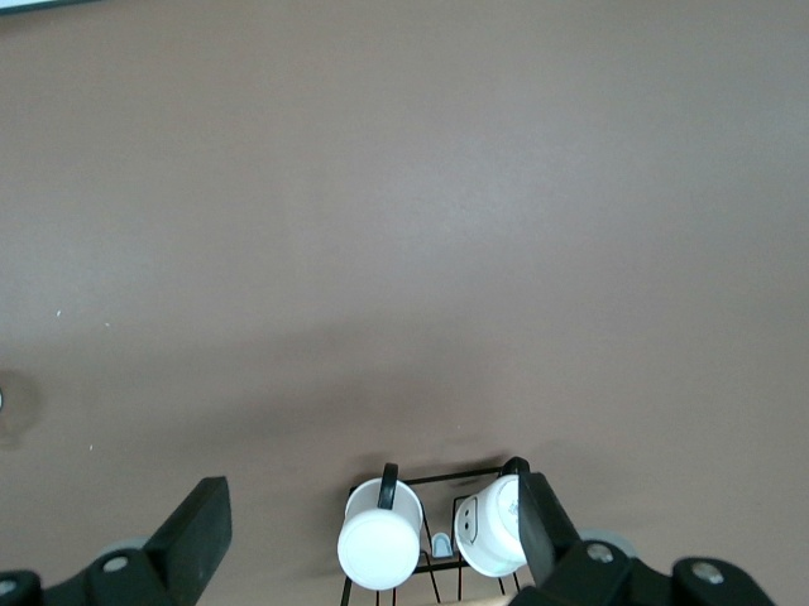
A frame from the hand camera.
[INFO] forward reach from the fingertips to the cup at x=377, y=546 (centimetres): 31.7
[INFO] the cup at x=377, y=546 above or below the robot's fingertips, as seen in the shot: below
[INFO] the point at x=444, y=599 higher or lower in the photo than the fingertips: lower
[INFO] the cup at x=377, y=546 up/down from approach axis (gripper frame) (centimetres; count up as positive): -22.9
